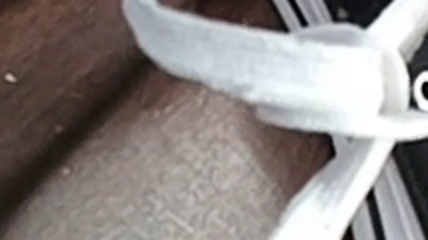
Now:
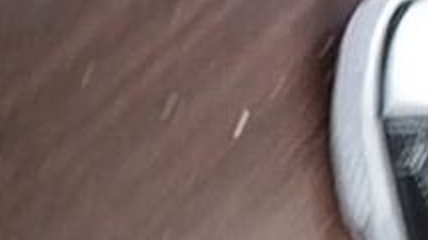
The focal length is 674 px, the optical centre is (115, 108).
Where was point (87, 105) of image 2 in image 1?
out of view
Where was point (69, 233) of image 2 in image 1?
out of view
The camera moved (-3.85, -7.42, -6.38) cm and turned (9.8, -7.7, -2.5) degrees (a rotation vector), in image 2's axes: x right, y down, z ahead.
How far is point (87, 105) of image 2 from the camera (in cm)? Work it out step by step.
Same point in image 1: out of view, so can't triangulate
Depth: about 22.2 cm
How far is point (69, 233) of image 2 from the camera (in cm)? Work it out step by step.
Same point in image 1: out of view, so can't triangulate
Depth: about 20.7 cm
